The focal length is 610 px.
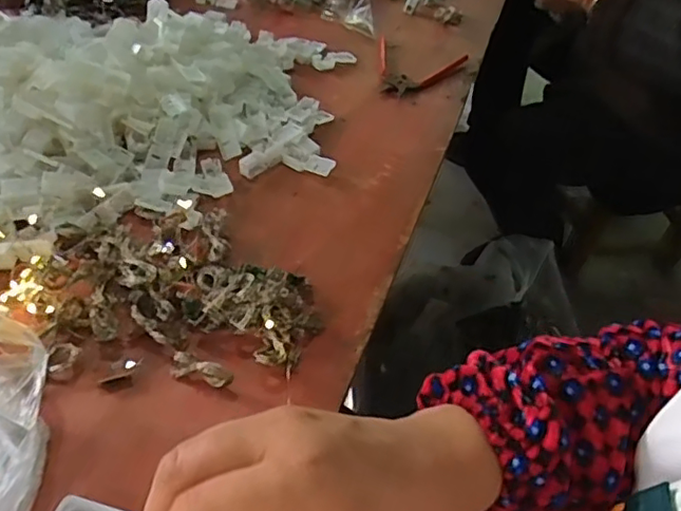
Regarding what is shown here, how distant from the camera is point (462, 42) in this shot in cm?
84.7

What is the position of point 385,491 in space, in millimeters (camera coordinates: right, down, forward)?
(18, 91, 235)

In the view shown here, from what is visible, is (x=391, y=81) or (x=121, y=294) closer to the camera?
(x=121, y=294)

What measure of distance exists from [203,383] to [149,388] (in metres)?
0.037

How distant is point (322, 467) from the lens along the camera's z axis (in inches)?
8.84

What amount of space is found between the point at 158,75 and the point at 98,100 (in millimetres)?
62

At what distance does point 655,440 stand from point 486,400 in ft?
0.287

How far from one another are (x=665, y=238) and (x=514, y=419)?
1161 mm

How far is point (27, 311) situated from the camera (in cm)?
43.3

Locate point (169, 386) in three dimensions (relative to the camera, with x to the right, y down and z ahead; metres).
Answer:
(-0.117, 0.090, 0.421)

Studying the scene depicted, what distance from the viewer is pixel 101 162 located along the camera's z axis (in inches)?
21.56

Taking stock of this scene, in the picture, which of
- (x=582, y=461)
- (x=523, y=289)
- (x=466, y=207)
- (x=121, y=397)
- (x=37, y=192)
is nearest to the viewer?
(x=582, y=461)

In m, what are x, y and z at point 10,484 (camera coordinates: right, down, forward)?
(-0.178, 0.123, 0.334)

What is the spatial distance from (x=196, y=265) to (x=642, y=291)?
1.153 m

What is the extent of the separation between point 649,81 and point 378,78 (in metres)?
0.412

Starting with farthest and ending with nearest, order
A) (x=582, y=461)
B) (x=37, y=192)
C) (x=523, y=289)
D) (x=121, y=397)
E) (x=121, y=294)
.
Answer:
1. (x=523, y=289)
2. (x=37, y=192)
3. (x=121, y=294)
4. (x=121, y=397)
5. (x=582, y=461)

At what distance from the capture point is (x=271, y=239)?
1.743 ft

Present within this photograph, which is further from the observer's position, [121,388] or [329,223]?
[329,223]

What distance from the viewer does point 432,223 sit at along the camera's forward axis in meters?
1.341

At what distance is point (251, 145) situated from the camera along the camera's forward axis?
606 millimetres

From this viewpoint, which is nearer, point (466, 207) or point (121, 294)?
point (121, 294)

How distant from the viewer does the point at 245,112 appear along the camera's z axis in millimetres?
638

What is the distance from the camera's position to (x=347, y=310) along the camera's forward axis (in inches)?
18.82
